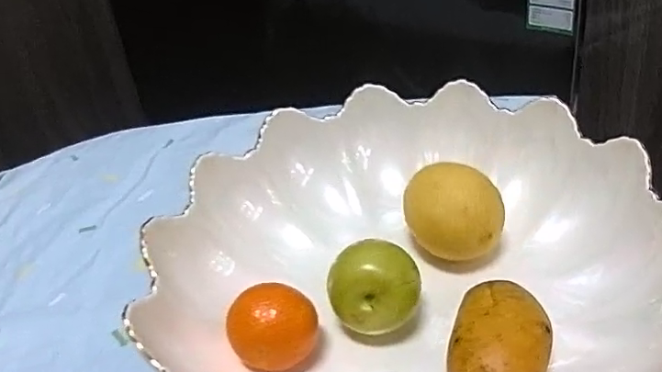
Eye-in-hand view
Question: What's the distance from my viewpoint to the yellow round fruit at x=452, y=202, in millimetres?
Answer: Approx. 296 mm

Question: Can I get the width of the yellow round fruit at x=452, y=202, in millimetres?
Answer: Approx. 56 mm

